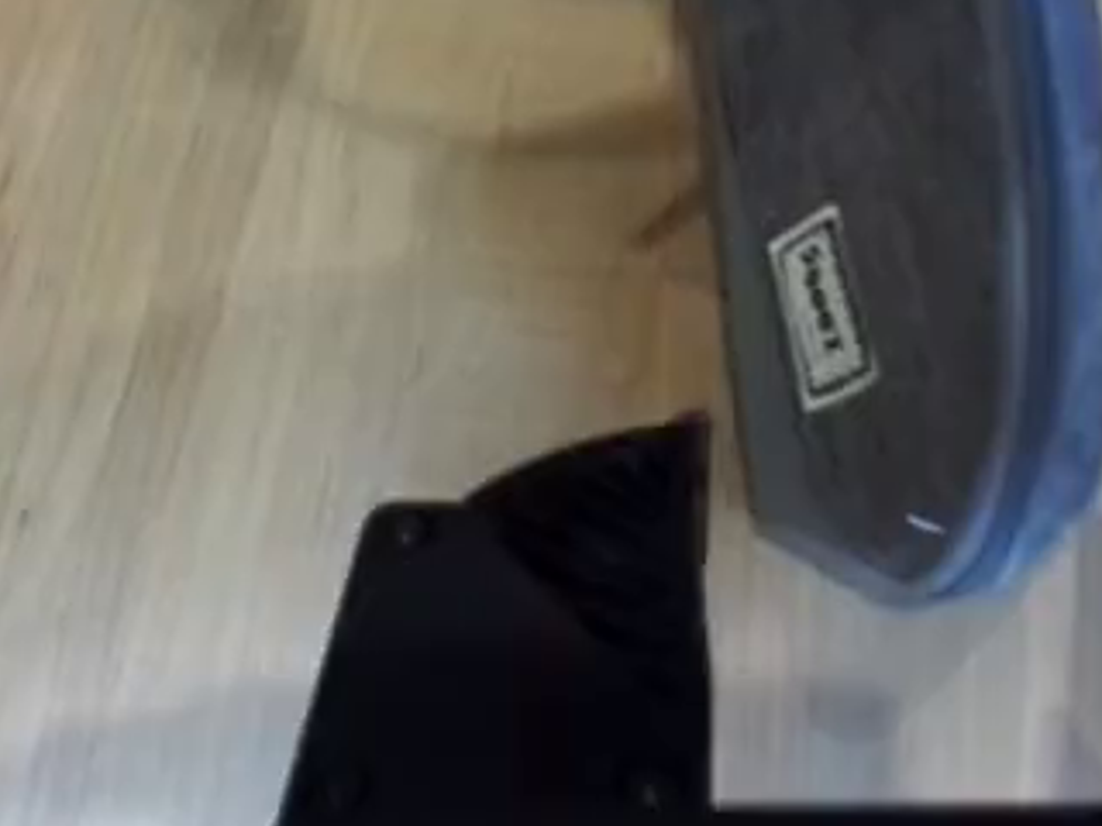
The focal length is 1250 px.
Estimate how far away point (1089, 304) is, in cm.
20.2
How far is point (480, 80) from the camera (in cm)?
30.1
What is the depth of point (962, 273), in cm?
20.7
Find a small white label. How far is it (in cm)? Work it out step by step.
Position in the image: (838, 369)
Edge pixels: (800, 224), (842, 402)
Span in pixels = √((842 − 800)² + (402 − 224)²) = 183 px
Real span ≈ 3.4 cm
Distance from the camera = focal length × real span / span in pixels = 1250 × 3.4 / 183 = 23.2 cm
